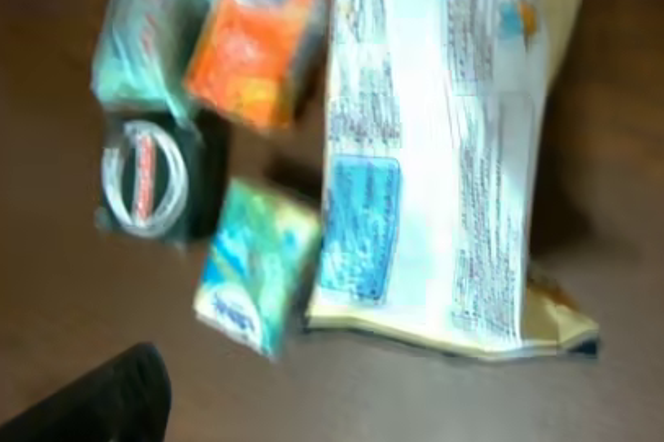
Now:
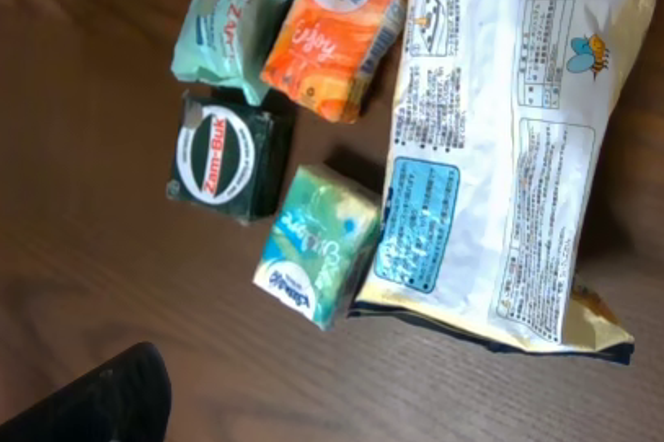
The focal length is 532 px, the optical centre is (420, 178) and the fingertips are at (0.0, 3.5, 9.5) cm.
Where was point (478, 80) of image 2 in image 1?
[408, 62]
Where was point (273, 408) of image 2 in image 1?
out of view
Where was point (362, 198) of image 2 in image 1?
[302, 205]
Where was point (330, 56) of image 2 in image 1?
[254, 56]
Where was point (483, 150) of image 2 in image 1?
[420, 137]
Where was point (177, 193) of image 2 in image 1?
[105, 220]
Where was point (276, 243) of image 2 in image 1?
[214, 264]
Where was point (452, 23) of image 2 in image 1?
[376, 4]
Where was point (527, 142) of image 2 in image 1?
[465, 121]
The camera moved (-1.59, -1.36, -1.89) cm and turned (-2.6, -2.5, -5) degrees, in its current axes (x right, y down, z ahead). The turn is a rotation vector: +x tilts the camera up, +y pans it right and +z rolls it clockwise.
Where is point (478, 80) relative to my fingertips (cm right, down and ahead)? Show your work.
Match in image 1: (408, 62)
Lens distortion: small
With the camera's turn undone = (408, 62) rotated by (2.6, 2.5, 5) degrees = (443, 37)
Shift in y = 37 - 80 = -43 px
Pixels from centre = 37 - 178 = -141 px
Depth = (focal length * move down - pixels from centre * move ahead) / shift = (532 * (-1.36) - (-141) * (-1.89)) / (-43) = (-723.52 - 266.49) / (-43) = -990.01 / (-43) = 23.0 cm
Right of the camera = (x - centre x) * depth / focal length = (478 - 420) * 23.0 / 532 = 2.5 cm
Down from the camera = (y - centre y) * depth / focal length = (80 - 178) * 23.0 / 532 = -4.2 cm
Offset = (right, down, depth) - fingertips = (2.5, -4.2, 23.0) - (0.0, 3.5, 9.5) = (2.5, -7.7, 13.5) cm
Between the fingers? no
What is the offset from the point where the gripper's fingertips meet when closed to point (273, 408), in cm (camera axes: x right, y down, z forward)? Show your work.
Match in image 1: out of view, so can't triangulate
Depth by eye ~ 32.5 cm
Right of the camera ~ -9.1 cm
Down from the camera ~ 14.2 cm
Offset = (right, down, depth) - fingertips = (-9.1, 14.2, 32.5) - (0.0, 3.5, 9.5) = (-9.1, 10.7, 23.0) cm
Between the fingers? no
